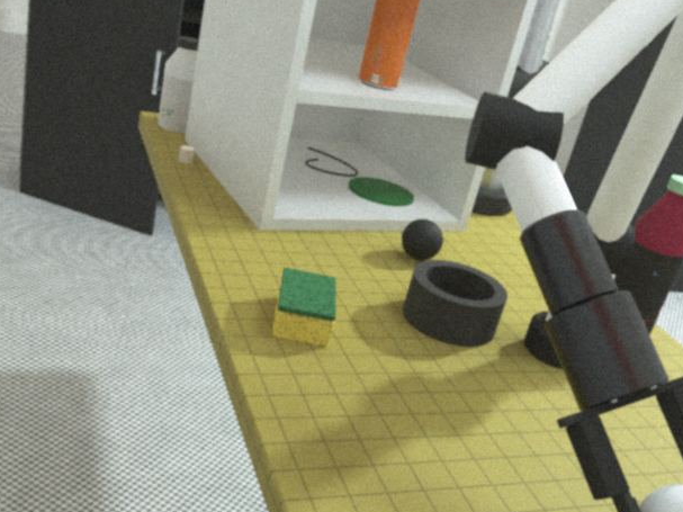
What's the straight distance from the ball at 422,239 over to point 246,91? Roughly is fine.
11 inches
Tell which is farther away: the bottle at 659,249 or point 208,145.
point 208,145
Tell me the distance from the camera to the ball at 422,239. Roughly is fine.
38 inches
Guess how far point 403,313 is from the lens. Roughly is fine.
34 inches
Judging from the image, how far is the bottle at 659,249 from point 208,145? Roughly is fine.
24 inches
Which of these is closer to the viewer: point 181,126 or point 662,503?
point 662,503
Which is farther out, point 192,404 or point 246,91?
point 192,404
